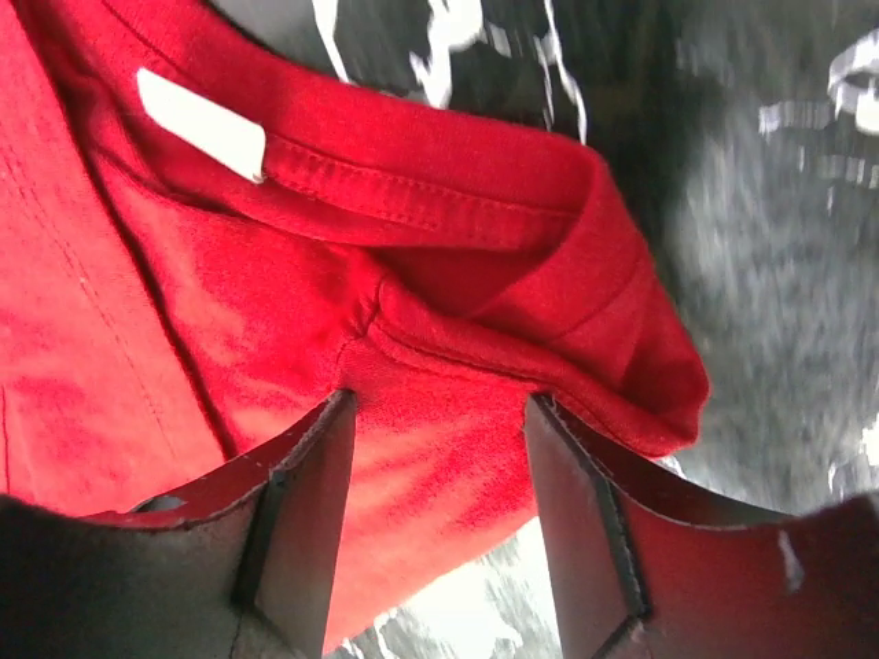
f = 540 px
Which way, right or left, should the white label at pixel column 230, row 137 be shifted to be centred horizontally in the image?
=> right
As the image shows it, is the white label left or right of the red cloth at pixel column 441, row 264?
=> left
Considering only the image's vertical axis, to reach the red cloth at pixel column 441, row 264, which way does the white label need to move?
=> down
